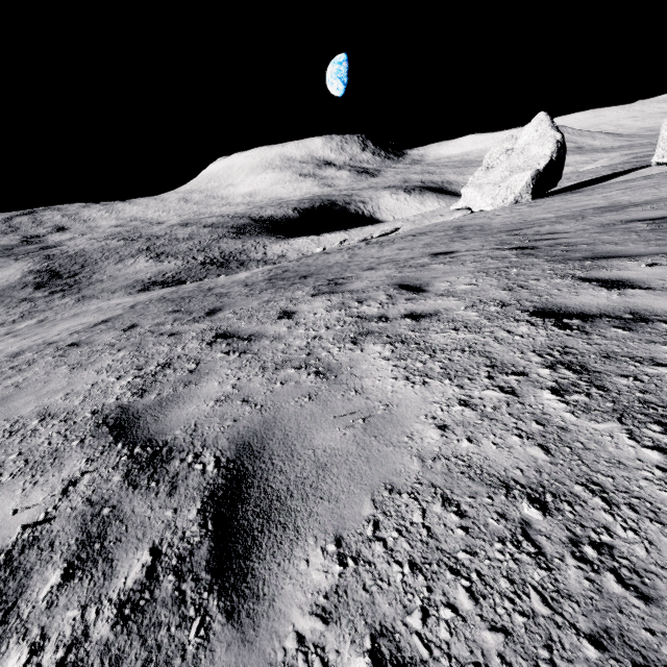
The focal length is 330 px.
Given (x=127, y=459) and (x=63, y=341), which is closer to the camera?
(x=127, y=459)

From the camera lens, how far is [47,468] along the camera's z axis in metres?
2.42

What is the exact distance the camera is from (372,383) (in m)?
2.67

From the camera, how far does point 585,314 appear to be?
9.74 ft

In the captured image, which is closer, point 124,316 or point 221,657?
point 221,657

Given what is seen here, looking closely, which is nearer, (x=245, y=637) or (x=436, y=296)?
(x=245, y=637)

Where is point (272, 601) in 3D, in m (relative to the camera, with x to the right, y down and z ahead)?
(-0.23, 1.01, 1.26)

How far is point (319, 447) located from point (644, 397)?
6.15 feet

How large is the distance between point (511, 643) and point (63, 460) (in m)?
2.95

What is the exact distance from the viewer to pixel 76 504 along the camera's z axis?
199 centimetres

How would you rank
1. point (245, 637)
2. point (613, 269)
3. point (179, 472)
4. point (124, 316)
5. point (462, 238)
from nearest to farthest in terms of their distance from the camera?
point (245, 637), point (179, 472), point (613, 269), point (124, 316), point (462, 238)

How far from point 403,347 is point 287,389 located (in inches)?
45.1

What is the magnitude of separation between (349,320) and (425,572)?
3.24 m

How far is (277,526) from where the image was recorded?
1561mm

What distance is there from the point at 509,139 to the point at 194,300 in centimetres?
2709

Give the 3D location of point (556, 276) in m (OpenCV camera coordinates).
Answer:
(2.69, -0.69, 4.04)

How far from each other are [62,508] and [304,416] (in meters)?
1.54

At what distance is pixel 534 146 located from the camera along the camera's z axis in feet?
77.5

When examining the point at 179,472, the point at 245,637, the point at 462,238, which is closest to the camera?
the point at 245,637

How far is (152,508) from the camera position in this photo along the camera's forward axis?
72.4 inches

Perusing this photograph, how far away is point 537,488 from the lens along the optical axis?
1.48m

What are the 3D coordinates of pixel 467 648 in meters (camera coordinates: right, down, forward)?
(0.41, 0.96, 1.02)

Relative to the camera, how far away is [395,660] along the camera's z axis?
1.03 meters
